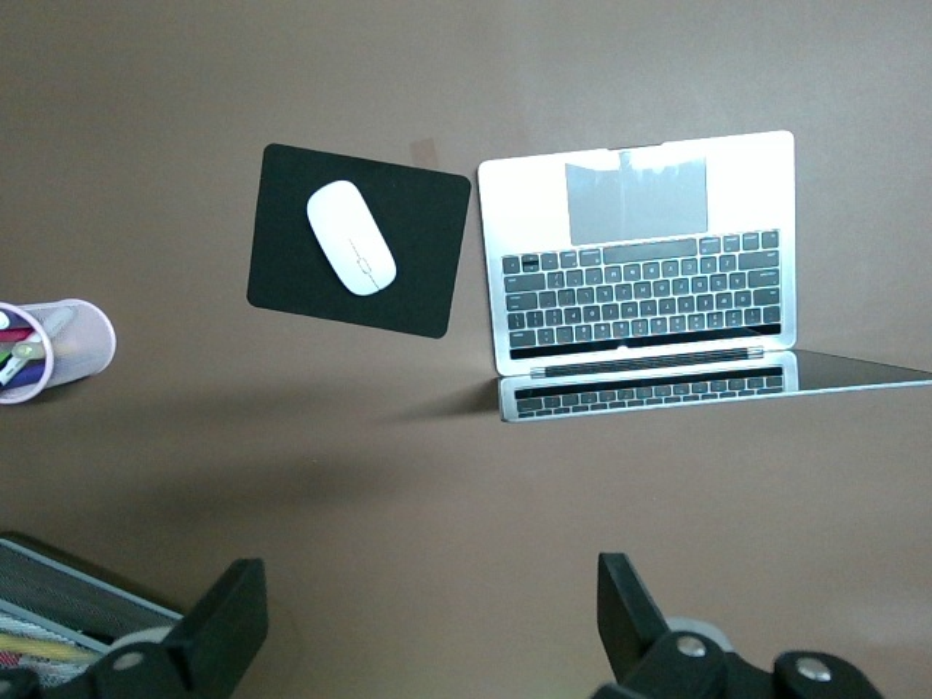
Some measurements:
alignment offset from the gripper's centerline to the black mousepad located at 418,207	Left by 4.1 centimeters; up by 17.3 centimeters.
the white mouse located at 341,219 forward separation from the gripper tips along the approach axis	38.5 centimeters.
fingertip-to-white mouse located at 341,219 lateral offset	Left by 11.3 centimeters.
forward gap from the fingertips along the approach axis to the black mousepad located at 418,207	40.5 centimeters.
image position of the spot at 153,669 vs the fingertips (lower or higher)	Lower.
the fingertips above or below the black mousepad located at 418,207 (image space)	Below.
